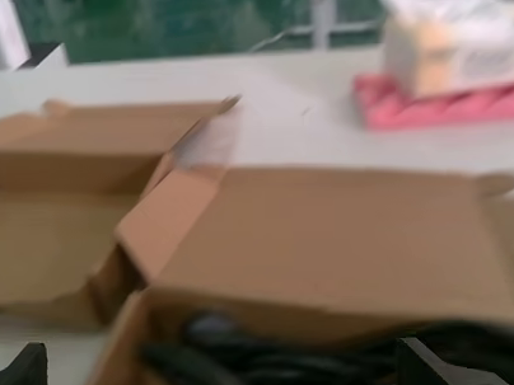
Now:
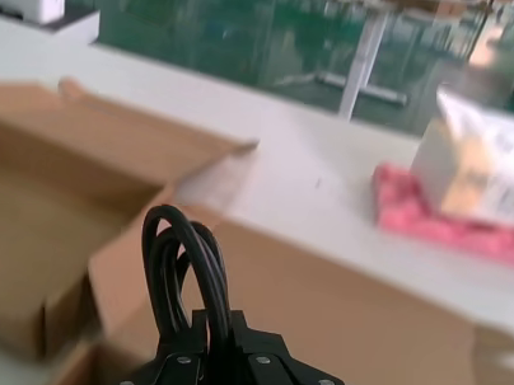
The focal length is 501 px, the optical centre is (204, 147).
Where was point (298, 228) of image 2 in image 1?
[296, 153]
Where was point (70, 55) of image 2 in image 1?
[46, 82]
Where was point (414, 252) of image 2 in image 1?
[405, 139]
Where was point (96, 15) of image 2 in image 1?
[60, 46]
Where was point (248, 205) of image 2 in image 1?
[246, 150]
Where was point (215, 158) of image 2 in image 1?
[203, 119]
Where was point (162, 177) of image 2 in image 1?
[159, 149]
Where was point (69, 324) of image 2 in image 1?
[118, 289]
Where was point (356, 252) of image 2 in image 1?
[354, 156]
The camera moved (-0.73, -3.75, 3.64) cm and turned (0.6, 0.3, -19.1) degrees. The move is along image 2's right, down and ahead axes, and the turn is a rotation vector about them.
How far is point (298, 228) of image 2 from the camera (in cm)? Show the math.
Same point in image 1: (296, 153)
Lens distortion: small
Without the rotation = (296, 153) rotated by (-0.6, -0.3, 19.1) degrees = (285, 187)
Parallax in y = 187 - 228 = -41 px
Pixels from centre = 187 - 147 = 40 px
Depth = (focal length * move down - pixels from centre * move ahead) / parallax = (501 * (-3.75) - 40 * 3.64) / (-41) = (-1878.75 - 145.6) / (-41) = -2024.35 / (-41) = 49.4 cm
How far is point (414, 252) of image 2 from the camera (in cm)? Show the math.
Same point in image 1: (405, 139)
Lens distortion: small
Without the rotation = (405, 139) rotated by (-0.6, -0.3, 19.1) degrees = (393, 210)
Parallax in y = 210 - 252 = -42 px
Pixels from centre = 210 - 147 = 63 px
Depth = (focal length * move down - pixels from centre * move ahead) / parallax = (501 * (-3.75) - 63 * 3.64) / (-42) = (-1878.75 - 229.32) / (-42) = -2108.07 / (-42) = 50.2 cm
